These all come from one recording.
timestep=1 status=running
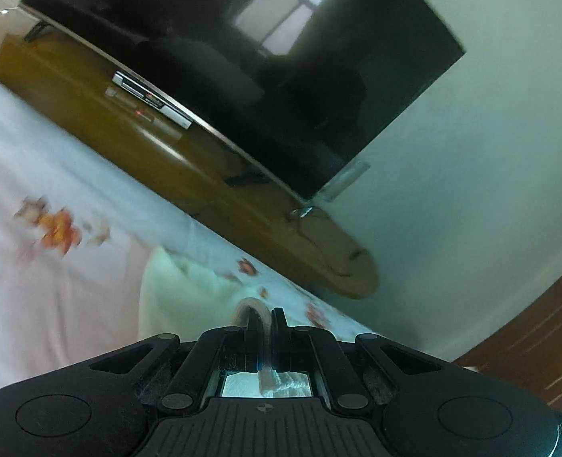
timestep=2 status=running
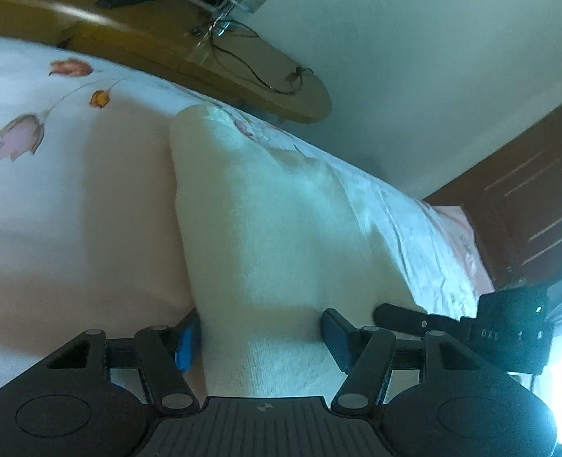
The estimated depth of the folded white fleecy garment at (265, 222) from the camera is 153 mm.
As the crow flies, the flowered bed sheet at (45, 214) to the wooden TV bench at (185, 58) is 456 mm.
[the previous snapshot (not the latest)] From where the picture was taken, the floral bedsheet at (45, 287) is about 173 mm away.
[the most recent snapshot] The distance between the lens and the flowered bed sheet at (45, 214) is 105 mm.
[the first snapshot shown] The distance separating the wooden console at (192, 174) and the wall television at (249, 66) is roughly 304 mm.
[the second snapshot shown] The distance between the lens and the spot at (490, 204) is 1472 mm.
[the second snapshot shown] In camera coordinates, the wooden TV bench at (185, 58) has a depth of 449 mm.
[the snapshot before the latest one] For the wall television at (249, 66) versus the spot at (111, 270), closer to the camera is the spot at (111, 270).
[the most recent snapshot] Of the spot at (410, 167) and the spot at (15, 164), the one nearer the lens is the spot at (15, 164).
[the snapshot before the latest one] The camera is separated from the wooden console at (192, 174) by 668 mm.
